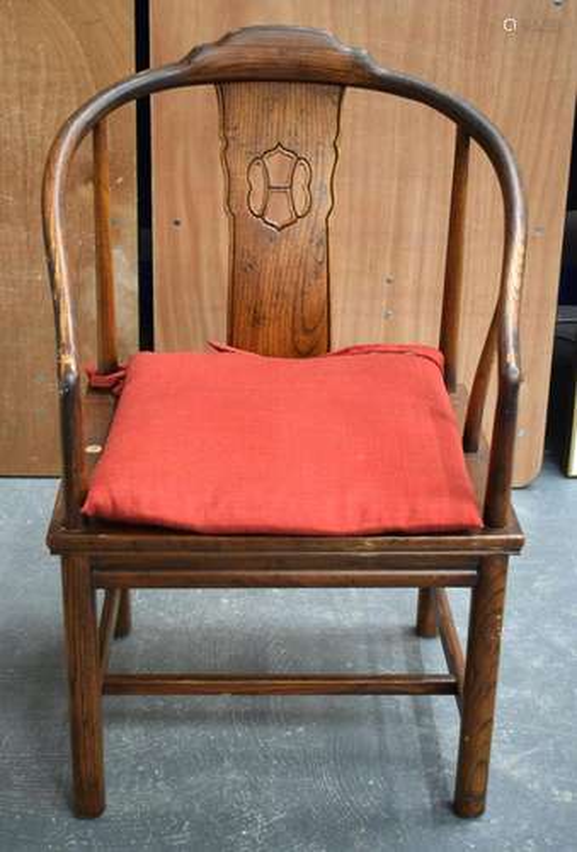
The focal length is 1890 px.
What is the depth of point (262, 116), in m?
2.387
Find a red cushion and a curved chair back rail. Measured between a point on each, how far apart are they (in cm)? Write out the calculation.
Red cushion: at (285, 445), depth ≈ 220.1 cm
Curved chair back rail: at (322, 72), depth ≈ 234.8 cm
Difference in the image plane ≈ 46.3 cm
Depth difference = 234.8 - 220.1 = 14.7 cm
Total distance = sqrt(difference in the image plane^2 + depth difference^2) = sqrt(46.3^2 + 14.7^2) = 48.6 cm
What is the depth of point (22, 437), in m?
3.125
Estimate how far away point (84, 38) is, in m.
2.850
